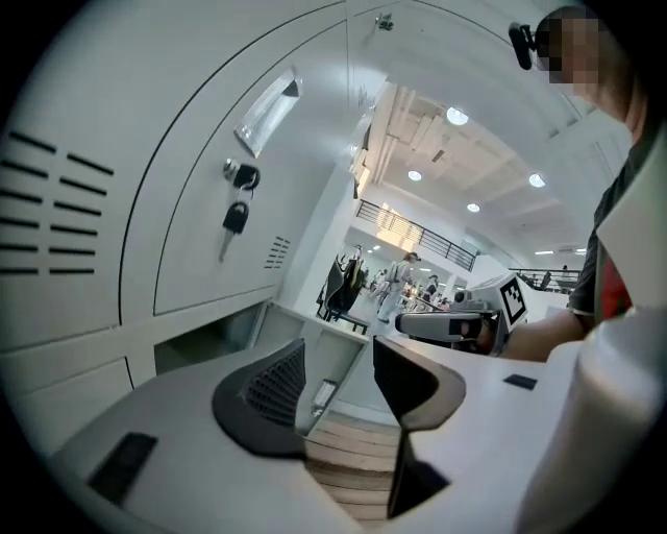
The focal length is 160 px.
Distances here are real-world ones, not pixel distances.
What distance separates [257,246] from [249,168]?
11.9 centimetres

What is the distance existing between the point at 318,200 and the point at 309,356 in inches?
14.79

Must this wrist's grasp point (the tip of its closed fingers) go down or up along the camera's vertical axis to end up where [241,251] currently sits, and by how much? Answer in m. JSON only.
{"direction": "up", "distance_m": 0.070}

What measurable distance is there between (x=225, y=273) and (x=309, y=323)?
0.724 feet

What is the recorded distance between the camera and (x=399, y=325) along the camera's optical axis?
0.18 m

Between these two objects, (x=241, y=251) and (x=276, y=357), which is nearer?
(x=276, y=357)

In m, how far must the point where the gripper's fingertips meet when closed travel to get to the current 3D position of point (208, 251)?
0.15

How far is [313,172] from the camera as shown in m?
0.27

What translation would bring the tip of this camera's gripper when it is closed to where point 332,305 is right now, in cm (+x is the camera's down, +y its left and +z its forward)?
(24.4, 1.9, 103.6)

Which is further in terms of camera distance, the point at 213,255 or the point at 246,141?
the point at 213,255

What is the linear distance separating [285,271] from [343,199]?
0.24m

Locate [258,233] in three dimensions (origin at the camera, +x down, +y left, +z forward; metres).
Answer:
(-0.043, 0.102, 0.200)

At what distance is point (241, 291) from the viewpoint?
20.9 cm

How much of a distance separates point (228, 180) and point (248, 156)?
0.03 m

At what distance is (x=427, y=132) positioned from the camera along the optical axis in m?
3.18

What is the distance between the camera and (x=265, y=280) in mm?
273

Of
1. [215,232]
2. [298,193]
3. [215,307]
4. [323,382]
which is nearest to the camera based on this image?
[215,232]

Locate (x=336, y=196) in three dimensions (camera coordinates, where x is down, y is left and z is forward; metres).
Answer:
(-0.172, -0.004, 0.377)

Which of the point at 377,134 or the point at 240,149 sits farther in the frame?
the point at 377,134

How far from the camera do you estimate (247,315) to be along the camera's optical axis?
1.186ft

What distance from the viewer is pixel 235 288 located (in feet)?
0.63

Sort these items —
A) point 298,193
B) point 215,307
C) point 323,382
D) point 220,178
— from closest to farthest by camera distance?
point 220,178 < point 215,307 < point 298,193 < point 323,382

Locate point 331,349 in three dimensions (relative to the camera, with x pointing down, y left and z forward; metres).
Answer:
(0.202, 0.006, 0.348)

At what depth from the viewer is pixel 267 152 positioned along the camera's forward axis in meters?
0.14

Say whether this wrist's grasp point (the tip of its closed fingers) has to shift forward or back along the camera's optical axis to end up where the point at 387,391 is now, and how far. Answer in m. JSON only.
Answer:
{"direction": "back", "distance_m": 0.037}

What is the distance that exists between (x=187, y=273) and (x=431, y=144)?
18.601ft

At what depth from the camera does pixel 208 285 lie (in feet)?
0.47
